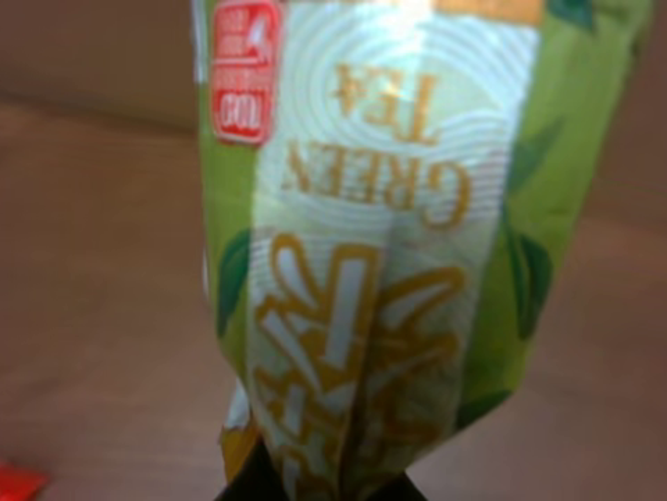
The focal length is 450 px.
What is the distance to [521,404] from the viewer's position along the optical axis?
34.0cm

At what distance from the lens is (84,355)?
358 millimetres

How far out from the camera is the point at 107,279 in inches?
15.16

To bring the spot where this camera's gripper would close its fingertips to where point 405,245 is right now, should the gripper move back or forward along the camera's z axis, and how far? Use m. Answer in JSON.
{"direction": "back", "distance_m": 0.035}

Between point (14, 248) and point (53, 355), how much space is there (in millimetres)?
114

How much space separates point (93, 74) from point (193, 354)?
0.284 metres

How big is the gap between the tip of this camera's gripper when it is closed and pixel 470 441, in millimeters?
277

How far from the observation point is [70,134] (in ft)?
1.474

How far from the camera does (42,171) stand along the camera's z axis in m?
0.431

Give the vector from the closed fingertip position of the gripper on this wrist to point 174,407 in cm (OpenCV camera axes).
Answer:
(-11.9, 8.6, 24.7)

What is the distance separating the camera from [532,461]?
1.066 ft

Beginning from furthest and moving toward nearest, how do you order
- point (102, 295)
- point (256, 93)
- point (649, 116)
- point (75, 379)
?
point (102, 295) > point (75, 379) > point (649, 116) > point (256, 93)

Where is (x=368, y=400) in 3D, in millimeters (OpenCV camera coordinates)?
(5, 21, 64)

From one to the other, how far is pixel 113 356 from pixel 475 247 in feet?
1.198

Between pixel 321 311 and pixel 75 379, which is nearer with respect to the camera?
pixel 321 311

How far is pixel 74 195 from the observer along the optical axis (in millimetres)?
419

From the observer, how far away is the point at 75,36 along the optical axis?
381 millimetres

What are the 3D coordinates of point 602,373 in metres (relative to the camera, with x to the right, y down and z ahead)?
(0.206, 0.094, 0.349)

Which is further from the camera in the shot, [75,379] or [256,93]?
[75,379]

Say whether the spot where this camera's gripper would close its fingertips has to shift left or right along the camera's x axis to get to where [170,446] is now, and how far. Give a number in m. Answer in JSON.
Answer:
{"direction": "left", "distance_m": 0.119}

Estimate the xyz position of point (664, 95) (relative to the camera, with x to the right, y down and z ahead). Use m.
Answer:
(0.226, -0.106, 0.310)

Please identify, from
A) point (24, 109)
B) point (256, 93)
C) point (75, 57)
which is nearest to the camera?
point (256, 93)

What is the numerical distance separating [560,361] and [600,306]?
60 millimetres

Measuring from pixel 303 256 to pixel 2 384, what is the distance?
0.402m

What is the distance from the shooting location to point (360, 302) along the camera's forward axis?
61mm

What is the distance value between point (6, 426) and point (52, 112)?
31.0 cm

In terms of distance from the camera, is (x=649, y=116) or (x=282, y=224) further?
(x=649, y=116)
